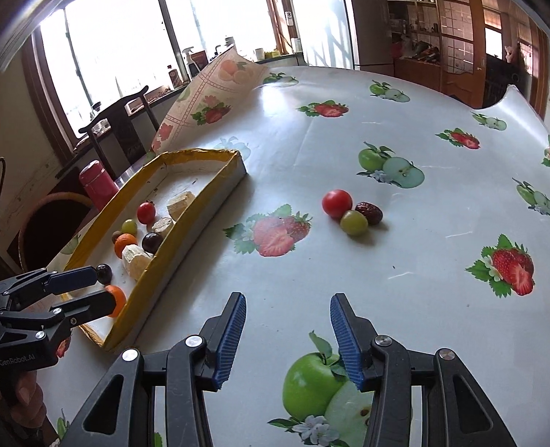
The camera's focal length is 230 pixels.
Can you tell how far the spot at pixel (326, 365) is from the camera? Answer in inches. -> ~4.9 in
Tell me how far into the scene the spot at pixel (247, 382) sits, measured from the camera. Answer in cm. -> ~12.5 cm
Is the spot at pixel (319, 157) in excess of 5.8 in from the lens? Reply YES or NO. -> YES
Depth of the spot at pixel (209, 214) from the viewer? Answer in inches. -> ~10.1 in
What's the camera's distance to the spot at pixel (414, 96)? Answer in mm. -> ~366 mm
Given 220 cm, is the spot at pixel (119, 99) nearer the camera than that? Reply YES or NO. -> YES
